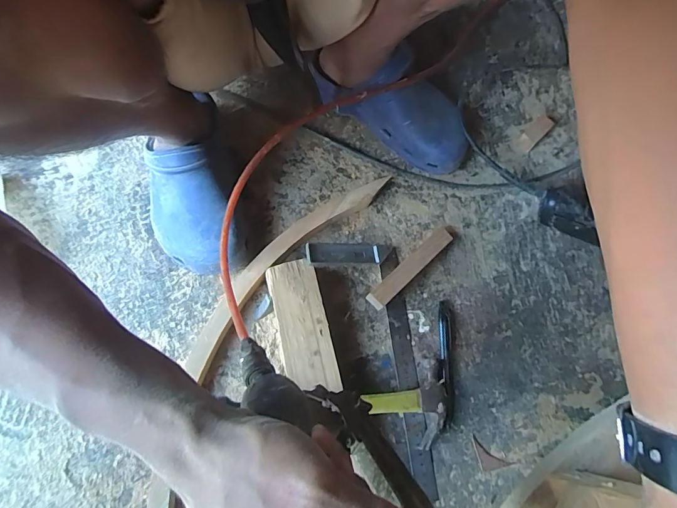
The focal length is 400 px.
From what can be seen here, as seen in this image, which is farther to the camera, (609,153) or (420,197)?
(420,197)

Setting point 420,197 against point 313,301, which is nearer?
point 313,301

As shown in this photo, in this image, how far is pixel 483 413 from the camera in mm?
468

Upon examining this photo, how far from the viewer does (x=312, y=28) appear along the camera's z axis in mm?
414

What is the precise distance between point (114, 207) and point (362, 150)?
34.7 centimetres

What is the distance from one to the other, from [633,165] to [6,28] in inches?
9.45

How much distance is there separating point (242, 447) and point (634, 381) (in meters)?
0.167

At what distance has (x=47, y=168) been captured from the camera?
0.549 meters

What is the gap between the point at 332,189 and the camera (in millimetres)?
560

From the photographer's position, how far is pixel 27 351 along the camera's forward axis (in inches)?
8.11

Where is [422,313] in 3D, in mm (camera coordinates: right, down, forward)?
(105, 75, 505)

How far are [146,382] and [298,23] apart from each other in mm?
363

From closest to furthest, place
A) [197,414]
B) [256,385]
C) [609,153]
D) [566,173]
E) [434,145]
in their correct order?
[609,153]
[197,414]
[256,385]
[434,145]
[566,173]

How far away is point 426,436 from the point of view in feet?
1.481

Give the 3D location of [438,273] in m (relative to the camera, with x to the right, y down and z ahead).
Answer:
(0.130, 0.026, 0.523)

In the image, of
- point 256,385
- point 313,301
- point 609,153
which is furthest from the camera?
point 313,301

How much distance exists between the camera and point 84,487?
1.399ft

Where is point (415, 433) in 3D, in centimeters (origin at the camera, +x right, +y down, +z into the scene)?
(8.6, 20.1, 45.3)

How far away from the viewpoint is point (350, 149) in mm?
578

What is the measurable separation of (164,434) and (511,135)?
23.10 inches

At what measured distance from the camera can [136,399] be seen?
200 millimetres

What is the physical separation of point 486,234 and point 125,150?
51.0 cm

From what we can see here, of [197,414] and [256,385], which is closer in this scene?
[197,414]
